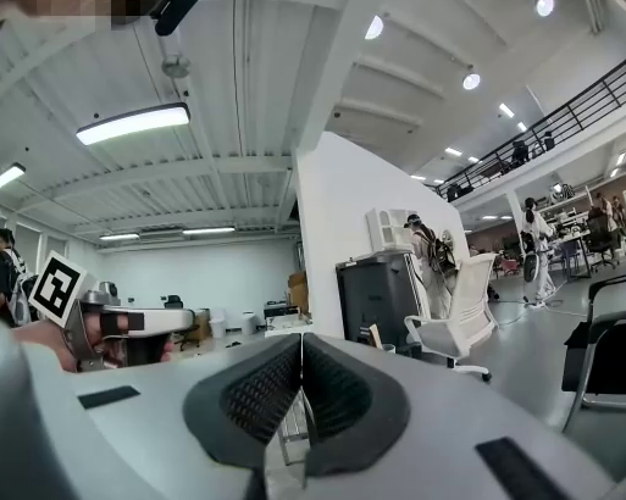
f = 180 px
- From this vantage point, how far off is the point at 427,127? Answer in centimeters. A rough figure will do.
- Approx. 531 centimeters
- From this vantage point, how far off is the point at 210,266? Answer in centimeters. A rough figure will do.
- Approx. 452 centimeters
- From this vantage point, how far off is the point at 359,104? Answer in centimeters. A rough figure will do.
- Approx. 477 centimeters
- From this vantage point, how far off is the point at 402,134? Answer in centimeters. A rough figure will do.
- Approx. 585 centimeters
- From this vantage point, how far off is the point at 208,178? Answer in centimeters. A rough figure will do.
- Approx. 253 centimeters
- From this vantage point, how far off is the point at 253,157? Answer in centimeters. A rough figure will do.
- Approx. 224 centimeters
